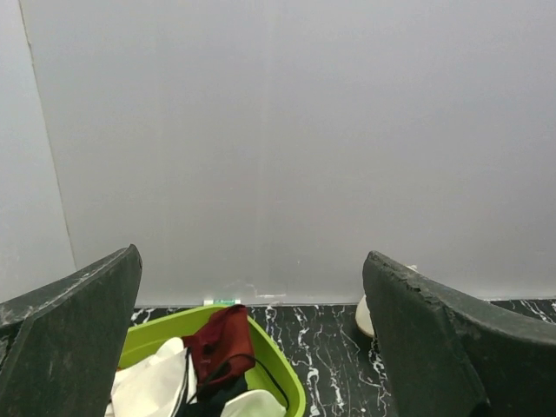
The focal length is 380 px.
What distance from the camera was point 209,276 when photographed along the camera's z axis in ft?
2.638

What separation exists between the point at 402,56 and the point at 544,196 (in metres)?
0.454

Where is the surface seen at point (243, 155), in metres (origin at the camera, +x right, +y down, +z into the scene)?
(-0.065, -0.100, 0.699)

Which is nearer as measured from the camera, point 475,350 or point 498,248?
point 475,350

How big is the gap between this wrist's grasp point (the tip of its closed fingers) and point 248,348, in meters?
0.454

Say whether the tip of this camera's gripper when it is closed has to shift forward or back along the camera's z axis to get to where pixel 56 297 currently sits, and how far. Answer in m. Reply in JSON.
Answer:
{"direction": "back", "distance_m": 0.059}

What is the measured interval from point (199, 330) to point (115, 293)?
21.20 inches

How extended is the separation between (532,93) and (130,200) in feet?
2.557

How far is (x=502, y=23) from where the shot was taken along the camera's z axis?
65.9cm

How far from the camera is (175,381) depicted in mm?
509

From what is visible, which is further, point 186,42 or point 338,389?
point 338,389

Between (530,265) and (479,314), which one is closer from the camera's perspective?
(479,314)

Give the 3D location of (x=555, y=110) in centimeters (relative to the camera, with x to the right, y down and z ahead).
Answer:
(52.6, -18.6, 74.2)

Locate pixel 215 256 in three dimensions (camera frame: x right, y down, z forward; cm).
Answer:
(-13.4, 10.1, 78.4)

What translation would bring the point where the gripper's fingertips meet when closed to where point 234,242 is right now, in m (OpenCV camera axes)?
(-0.079, 0.051, 0.628)

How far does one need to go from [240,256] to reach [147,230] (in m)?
0.198

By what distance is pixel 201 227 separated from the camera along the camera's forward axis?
2.467 feet

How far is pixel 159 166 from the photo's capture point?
0.686 meters

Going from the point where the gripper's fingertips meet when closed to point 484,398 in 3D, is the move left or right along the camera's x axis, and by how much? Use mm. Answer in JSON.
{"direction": "right", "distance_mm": 50}

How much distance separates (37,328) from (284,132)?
0.639 meters

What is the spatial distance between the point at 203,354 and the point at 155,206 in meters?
0.295

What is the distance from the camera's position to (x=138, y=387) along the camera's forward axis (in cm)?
51.5

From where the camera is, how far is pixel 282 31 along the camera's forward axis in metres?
0.618

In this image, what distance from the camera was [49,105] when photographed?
24.14 inches

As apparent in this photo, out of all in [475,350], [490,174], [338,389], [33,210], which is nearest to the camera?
[475,350]

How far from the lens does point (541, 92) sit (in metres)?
0.722

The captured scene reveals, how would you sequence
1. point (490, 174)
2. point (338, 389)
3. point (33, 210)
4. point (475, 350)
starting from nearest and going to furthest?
point (475, 350)
point (33, 210)
point (338, 389)
point (490, 174)
